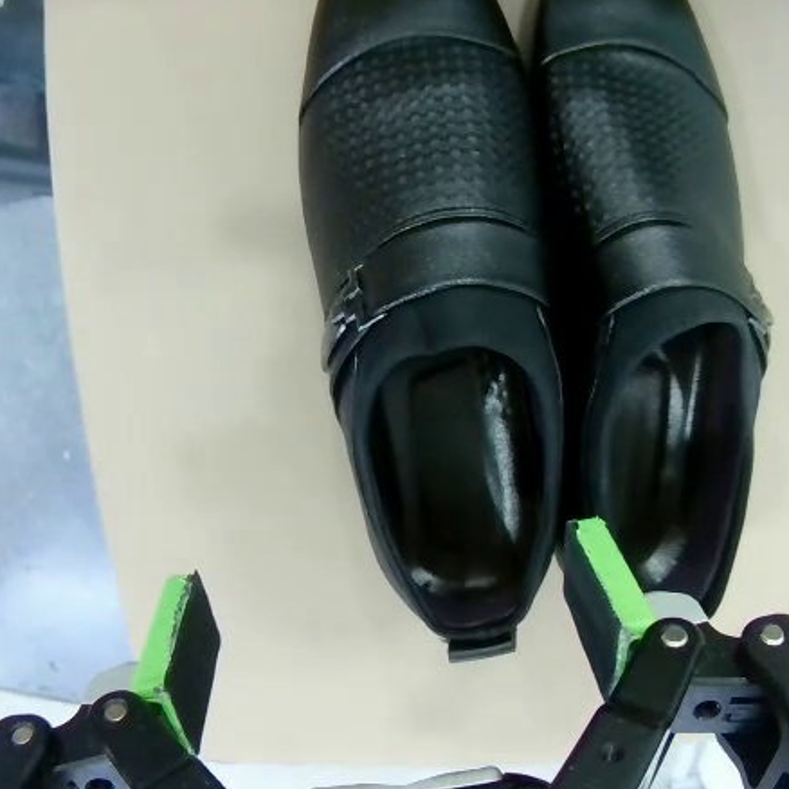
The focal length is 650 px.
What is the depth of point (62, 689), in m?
1.54
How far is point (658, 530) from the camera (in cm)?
22.7
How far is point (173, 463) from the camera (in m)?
0.30
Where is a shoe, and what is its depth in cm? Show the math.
Position in the image: (418, 143)
Opposite edges: (327, 313), (547, 290)
Size in pixels = sqrt((547 - 327)**2 + (313 - 290)**2) = 221 px
Real size ~ 6.8 cm
Distance from the camera = focal length * real size / size in pixels = 650 * 6.8 / 221 = 20.0 cm
